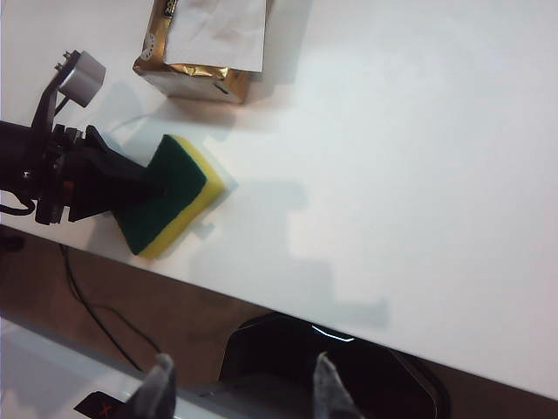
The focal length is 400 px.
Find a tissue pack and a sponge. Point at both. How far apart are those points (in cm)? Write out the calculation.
Tissue pack: at (196, 65), depth ≈ 34.3 cm
Sponge: at (170, 193), depth ≈ 36.8 cm
Difference in the image plane ≈ 11.3 cm
Depth difference = 36.8 - 34.3 = 2.5 cm
Distance = √(difference in the image plane² + depth difference²) = √(11.3² + 2.5²) = 11.6 cm
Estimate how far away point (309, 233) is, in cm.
33.4
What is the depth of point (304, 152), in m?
0.35
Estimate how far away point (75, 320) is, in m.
1.58
